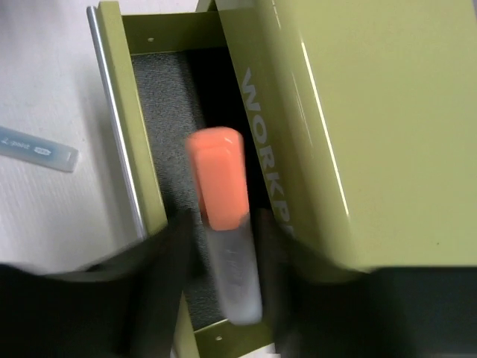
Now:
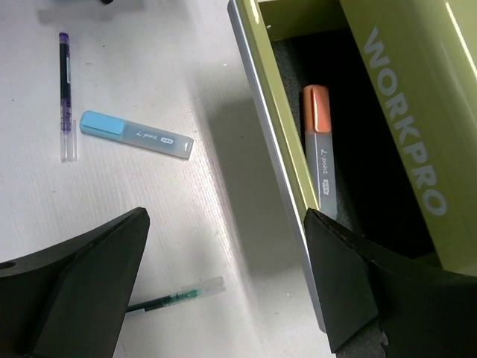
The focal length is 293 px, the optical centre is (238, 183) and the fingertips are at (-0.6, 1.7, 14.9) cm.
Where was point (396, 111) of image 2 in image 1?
[267, 162]
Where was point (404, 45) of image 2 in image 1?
[269, 98]
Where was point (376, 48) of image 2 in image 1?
[250, 90]
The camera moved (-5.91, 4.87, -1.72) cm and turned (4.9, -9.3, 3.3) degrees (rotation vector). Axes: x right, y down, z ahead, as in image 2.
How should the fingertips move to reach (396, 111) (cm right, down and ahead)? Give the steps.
Match in image 1: (267, 162)
Lens distortion: small
Without the rotation = (267, 162) rotated by (-4.9, 9.3, -3.3) degrees = (316, 184)
Shift in x = 316 - 396 = -80 px
Pixels from centre = 316 - 238 = 78 px
Depth = (focal length · move right - pixels from centre · move ahead) / shift = (293 · (-5.91) - 78 · (-1.72)) / (-80) = (-1731.63 - (-134.16)) / (-80) = -1597.47 / (-80) = 20.0 cm
Right of the camera = (x - centre x) · depth / focal length = (396 - 238) · 20.0 / 293 = 10.8 cm
Down from the camera = (y - centre y) · depth / focal length = (111 - 183) · 20.0 / 293 = -4.9 cm
From the fingertips = (right, down, depth) - fingertips = (10.8, -4.9, 20.0) - (-0.6, 1.7, 14.9) = (11.4, -6.6, 5.1) cm
Would closing now pinch that exact spot? no
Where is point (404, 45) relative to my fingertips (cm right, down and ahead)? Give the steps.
Match in image 1: (269, 98)
Lens distortion: small
Without the rotation = (269, 98) rotated by (-4.9, 9.3, -3.3) degrees = (313, 120)
Shift in x = 313 - 404 = -91 px
Pixels from centre = 313 - 238 = 75 px
Depth = (focal length · move right - pixels from centre · move ahead) / shift = (293 · (-5.91) - 75 · (-1.72)) / (-91) = (-1731.63 - (-129)) / (-91) = -1602.63 / (-91) = 17.6 cm
Right of the camera ≈ 10.1 cm
Down from the camera ≈ -8.4 cm
From the fingertips = (right, down, depth) - fingertips = (10.1, -8.4, 17.6) - (-0.6, 1.7, 14.9) = (10.7, -10.1, 2.7) cm
Would closing now pinch that exact spot? no
